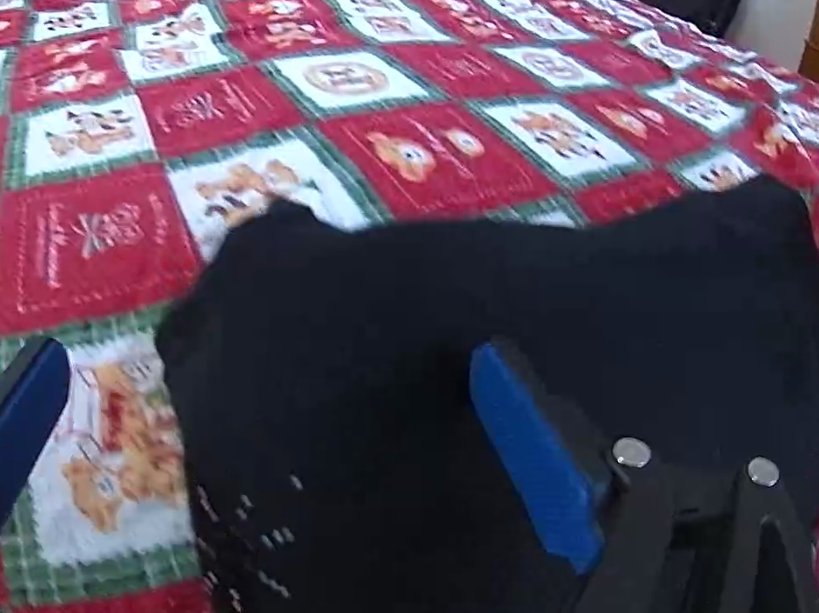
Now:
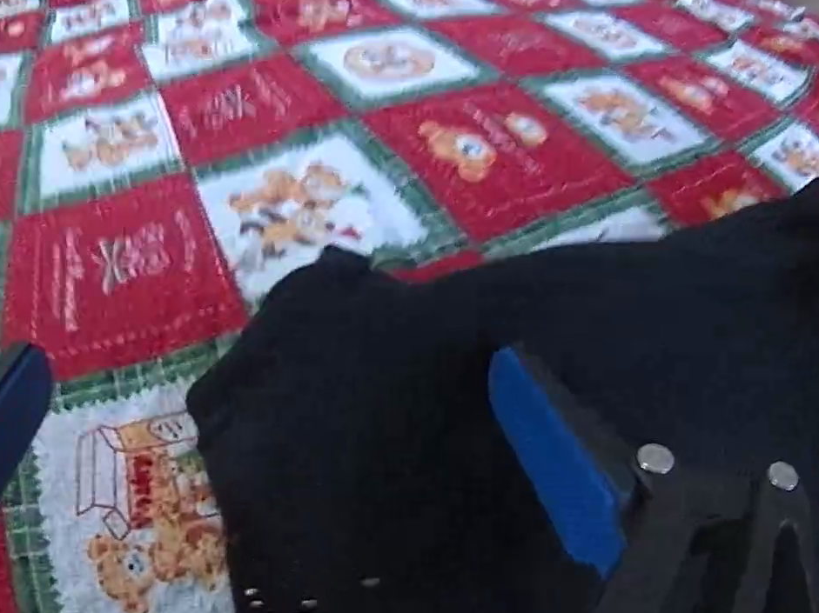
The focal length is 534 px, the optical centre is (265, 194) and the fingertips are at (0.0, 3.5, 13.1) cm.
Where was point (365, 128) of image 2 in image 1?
[320, 134]
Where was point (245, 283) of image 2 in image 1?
[209, 254]
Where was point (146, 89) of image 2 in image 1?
[124, 89]
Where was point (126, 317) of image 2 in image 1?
[103, 278]
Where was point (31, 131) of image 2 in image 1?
[16, 118]
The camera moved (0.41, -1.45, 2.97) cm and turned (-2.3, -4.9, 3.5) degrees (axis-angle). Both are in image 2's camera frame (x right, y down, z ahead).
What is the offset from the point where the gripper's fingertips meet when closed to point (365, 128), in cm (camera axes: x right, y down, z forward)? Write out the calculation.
In image 1: (320, 134)
Lens distortion: small
Corrected for the turn = (320, 134) rotated by (2.3, 4.9, -3.5) degrees = (363, 107)
Disparity in y = 107 - 128 = -21 px
Pixels from centre = 107 - 194 = -87 px
Depth = (focal length * move down - pixels from centre * move ahead) / disparity = (534 * (-1.45) - (-87) * 2.97) / (-21) = (-774.3 - (-258.39)) / (-21) = -515.91 / (-21) = 24.6 cm
Right of the camera = (x - centre x) * depth / focal length = (365 - 265) * 24.6 / 534 = 4.6 cm
Down from the camera = (y - centre y) * depth / focal length = (128 - 194) * 24.6 / 534 = -3.0 cm
From the fingertips = (right, down, depth) - fingertips = (4.6, -3.0, 24.6) - (0.0, 3.5, 13.1) = (4.6, -6.5, 11.5) cm
Is that point where the fingertips would close? no
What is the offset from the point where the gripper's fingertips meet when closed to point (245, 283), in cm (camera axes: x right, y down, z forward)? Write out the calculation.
In image 1: (209, 254)
Lens distortion: small
Corrected for the turn = (209, 254) rotated by (2.3, 4.9, -3.5) degrees = (258, 234)
Disparity in y = 234 - 283 = -49 px
Pixels from centre = 234 - 194 = 40 px
Depth = (focal length * move down - pixels from centre * move ahead) / disparity = (534 * (-1.45) - 40 * 2.97) / (-49) = (-774.3 - 118.8) / (-49) = -893.1 / (-49) = 18.2 cm
Right of the camera = (x - centre x) * depth / focal length = (245 - 265) * 18.2 / 534 = -0.7 cm
Down from the camera = (y - centre y) * depth / focal length = (283 - 194) * 18.2 / 534 = 3.0 cm
From the fingertips = (right, down, depth) - fingertips = (-0.7, 3.0, 18.2) - (0.0, 3.5, 13.1) = (-0.7, -0.5, 5.1) cm
Is that point where the fingertips would close? no
